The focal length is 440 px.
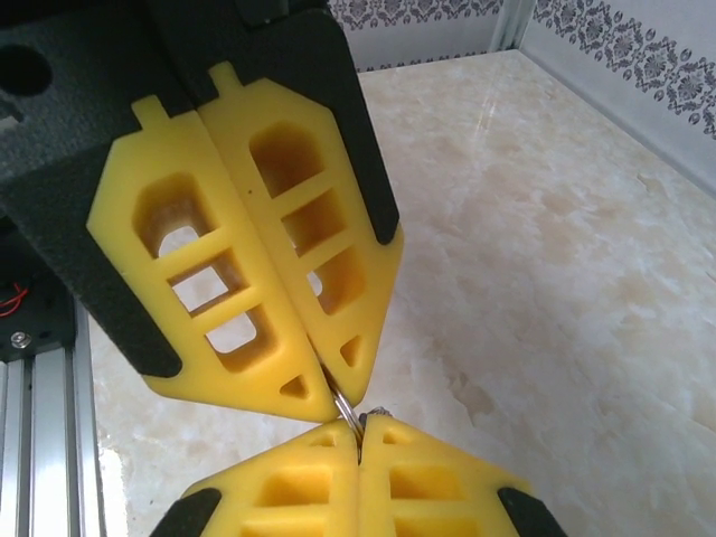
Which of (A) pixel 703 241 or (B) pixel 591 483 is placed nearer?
(B) pixel 591 483

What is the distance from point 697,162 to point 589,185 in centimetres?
17.0

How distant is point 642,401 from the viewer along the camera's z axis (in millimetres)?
364

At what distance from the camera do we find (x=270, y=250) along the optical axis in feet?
0.23

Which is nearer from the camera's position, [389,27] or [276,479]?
[276,479]

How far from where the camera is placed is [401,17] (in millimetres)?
712

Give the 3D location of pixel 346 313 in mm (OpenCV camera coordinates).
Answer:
(-2, 7, 81)

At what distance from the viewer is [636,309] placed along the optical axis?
42.4cm

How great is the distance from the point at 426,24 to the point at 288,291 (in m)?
0.80

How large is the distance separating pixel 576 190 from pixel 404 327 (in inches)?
11.89

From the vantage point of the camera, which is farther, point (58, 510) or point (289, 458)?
point (58, 510)

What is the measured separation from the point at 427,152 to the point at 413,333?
0.27 m

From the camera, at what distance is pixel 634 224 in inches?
19.74

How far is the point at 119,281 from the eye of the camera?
0.197 ft

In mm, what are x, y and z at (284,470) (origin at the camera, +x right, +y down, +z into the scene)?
(-12, 32, 71)

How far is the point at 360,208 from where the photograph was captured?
0.08 m

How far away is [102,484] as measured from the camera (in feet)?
0.98

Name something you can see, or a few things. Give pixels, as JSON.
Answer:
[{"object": "keyring", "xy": [347, 411]}]
